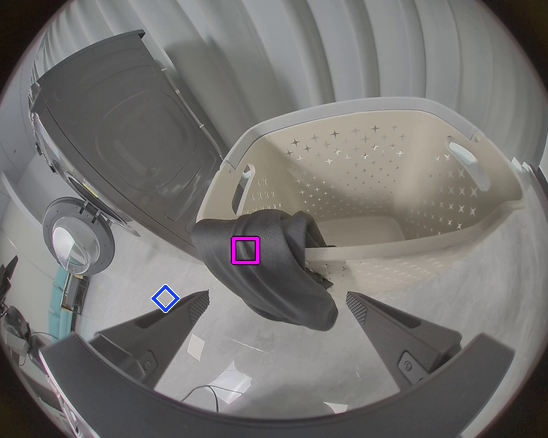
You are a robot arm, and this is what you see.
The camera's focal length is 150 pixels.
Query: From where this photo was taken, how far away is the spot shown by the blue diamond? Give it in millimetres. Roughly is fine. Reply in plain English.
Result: Around 551mm.
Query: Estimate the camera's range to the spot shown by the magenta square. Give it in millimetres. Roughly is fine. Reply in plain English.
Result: It's about 101mm away.
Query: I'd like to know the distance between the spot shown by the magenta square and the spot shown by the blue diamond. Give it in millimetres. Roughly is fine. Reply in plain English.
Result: ~757mm
